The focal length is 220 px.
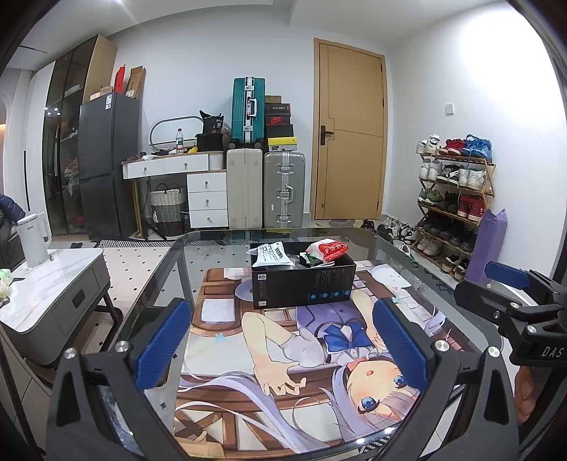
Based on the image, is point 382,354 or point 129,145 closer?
point 382,354

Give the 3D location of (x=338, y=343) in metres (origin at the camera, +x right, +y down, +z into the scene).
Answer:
(0.081, 0.154, 0.277)

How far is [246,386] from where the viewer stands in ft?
0.677

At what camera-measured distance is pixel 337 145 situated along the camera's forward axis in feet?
7.235

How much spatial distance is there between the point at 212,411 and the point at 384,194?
2.766 m

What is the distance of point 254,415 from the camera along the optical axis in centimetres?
17.0

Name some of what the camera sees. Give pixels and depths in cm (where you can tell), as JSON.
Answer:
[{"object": "red-and-white soft packet", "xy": [327, 249], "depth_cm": 35.1}, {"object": "low grey side table", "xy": [53, 291]}, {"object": "shoe rack", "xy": [457, 206], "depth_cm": 119.8}, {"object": "black open box", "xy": [305, 284], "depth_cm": 34.7}, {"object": "white kettle", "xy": [33, 239]}, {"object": "printed mat", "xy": [284, 372], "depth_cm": 22.9}]

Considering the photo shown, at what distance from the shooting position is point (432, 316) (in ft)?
1.019

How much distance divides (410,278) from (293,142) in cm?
163.1

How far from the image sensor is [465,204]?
43.24 inches

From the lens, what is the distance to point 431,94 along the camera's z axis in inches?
55.01

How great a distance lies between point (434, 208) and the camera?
1406 mm

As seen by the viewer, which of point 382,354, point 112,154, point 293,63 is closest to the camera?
point 382,354

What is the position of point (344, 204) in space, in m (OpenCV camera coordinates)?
(0.728, -0.367, 2.463)

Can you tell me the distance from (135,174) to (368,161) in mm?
2455

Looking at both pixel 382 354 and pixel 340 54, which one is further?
pixel 340 54

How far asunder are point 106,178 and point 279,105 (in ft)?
5.713

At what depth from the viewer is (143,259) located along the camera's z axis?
4.598 ft
